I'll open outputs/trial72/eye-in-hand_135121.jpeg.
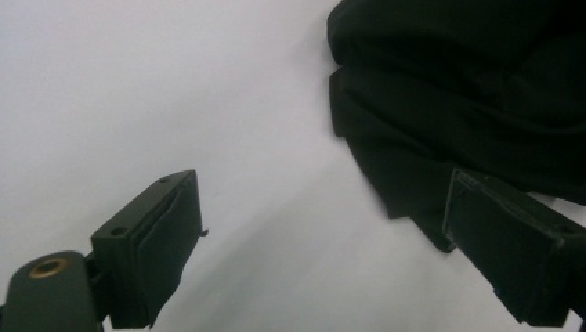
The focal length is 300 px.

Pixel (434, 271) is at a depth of 137 millimeters.
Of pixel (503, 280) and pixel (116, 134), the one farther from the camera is pixel (116, 134).
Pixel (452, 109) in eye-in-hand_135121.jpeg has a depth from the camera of 168 millimeters.
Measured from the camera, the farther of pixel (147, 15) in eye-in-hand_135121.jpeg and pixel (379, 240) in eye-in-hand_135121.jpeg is pixel (147, 15) in eye-in-hand_135121.jpeg.
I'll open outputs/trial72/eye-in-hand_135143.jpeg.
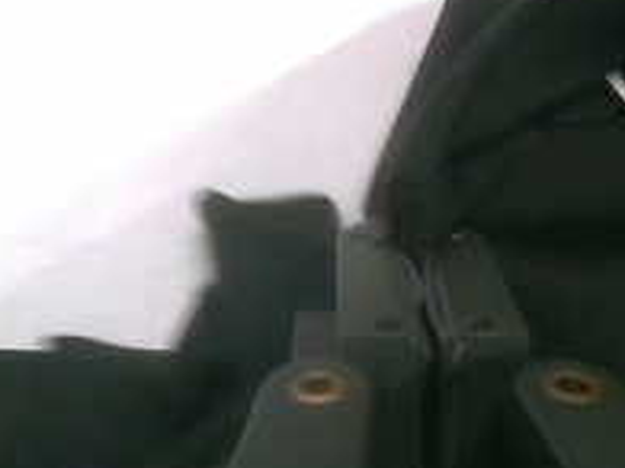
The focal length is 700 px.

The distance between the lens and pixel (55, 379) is 128 millimeters.
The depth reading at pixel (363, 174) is 190 millimeters.
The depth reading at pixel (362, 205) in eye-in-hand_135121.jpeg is 149 millimeters.
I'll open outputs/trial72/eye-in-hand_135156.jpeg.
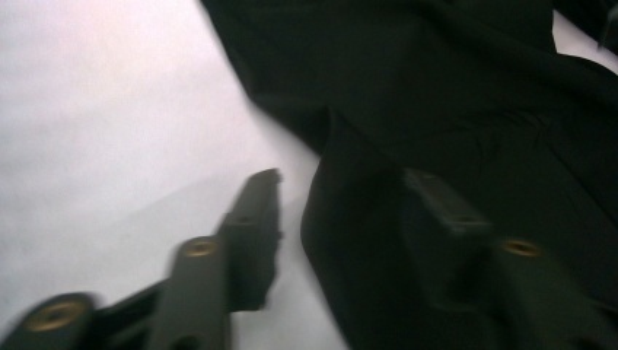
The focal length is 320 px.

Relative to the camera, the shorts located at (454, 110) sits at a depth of 159 millimeters.
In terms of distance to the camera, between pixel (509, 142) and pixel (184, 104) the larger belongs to pixel (509, 142).
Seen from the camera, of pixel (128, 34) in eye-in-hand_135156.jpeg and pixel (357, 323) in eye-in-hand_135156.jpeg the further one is pixel (128, 34) in eye-in-hand_135156.jpeg.
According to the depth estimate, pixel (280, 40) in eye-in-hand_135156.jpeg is 149 millimeters from the camera.
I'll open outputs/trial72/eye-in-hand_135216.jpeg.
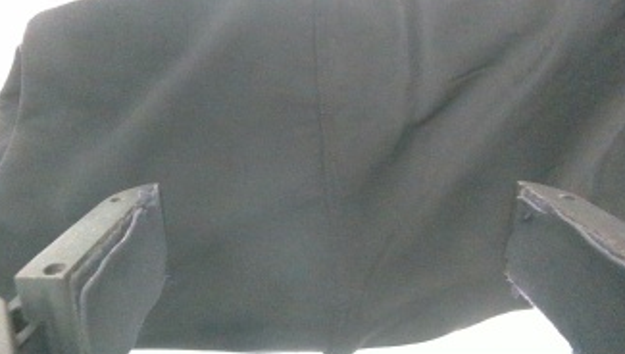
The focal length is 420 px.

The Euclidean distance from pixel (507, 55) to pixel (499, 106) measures 30 millimeters.
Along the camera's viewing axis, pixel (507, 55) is 198 millimeters out.
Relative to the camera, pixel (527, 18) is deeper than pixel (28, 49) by 42 millimeters.
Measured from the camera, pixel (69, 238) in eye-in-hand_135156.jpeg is 108 millimeters away.
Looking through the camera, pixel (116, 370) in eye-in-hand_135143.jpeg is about 130 millimeters away.
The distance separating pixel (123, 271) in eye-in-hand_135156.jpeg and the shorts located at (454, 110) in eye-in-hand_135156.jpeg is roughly 161 millimeters.
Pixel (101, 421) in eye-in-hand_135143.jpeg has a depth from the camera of 118 millimeters.
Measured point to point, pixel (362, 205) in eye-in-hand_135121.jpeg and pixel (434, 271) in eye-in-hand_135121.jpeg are 44 millimeters apart.
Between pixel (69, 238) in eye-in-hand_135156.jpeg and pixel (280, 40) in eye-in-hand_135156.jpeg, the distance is 117 millimeters.
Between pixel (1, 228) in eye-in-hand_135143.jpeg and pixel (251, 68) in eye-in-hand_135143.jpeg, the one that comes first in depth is pixel (1, 228) in eye-in-hand_135143.jpeg.
